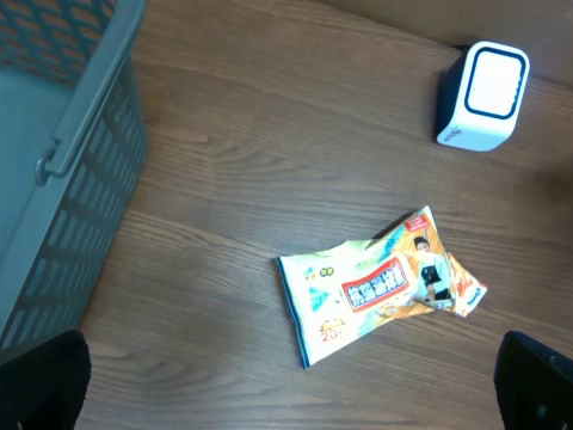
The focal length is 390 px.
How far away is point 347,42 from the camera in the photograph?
577 mm

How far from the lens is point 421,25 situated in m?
0.579

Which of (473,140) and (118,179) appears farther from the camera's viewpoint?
(473,140)

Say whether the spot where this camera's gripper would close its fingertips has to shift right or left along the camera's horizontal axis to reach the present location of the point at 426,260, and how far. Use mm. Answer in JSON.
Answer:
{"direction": "right", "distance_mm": 170}

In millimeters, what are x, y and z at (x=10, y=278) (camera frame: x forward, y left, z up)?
(224, 161, -37)

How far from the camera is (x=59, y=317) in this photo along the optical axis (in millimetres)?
340

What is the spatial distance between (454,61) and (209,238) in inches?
18.00

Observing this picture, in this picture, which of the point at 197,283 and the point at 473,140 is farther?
the point at 473,140

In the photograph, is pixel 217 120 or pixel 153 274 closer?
pixel 153 274

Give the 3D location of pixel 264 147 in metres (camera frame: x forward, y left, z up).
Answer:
(0.529, 0.030, 0.092)

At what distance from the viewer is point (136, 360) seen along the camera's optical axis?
460mm

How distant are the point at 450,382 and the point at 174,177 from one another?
45.0 centimetres

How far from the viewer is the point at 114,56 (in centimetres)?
24.6

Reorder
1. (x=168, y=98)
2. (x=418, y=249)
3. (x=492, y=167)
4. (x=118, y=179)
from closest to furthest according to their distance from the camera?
(x=118, y=179)
(x=418, y=249)
(x=168, y=98)
(x=492, y=167)

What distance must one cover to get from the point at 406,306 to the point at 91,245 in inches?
14.19

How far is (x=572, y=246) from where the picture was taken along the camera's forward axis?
56.7 cm

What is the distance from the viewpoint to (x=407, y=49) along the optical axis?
58.9cm

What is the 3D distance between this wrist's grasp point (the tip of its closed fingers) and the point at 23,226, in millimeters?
208

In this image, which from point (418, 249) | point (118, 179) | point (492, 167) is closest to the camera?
point (118, 179)

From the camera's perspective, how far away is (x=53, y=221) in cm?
23.7

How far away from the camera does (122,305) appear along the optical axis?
46.9 cm

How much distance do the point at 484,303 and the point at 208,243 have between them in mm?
384

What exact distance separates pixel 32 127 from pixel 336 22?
17.34 inches

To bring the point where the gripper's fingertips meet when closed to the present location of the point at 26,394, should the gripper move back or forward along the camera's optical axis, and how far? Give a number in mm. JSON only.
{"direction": "back", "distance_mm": 21}

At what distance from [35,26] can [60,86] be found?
12.0 cm

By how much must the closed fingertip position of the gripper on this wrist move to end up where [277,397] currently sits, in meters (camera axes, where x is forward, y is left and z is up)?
(0.379, 0.010, -0.190)

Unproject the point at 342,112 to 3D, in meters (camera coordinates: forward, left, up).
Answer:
(0.555, -0.079, 0.146)
